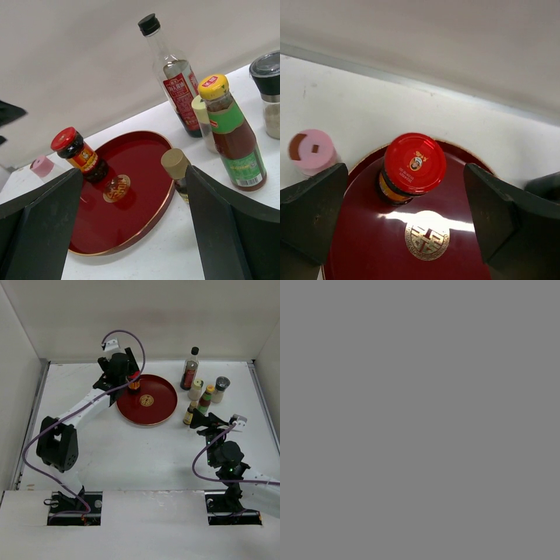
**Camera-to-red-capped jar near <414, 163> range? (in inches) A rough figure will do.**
9 in

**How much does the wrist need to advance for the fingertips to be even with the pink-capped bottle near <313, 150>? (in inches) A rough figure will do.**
3 in

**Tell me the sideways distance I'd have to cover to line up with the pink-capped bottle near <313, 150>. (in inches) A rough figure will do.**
Left by 4 in

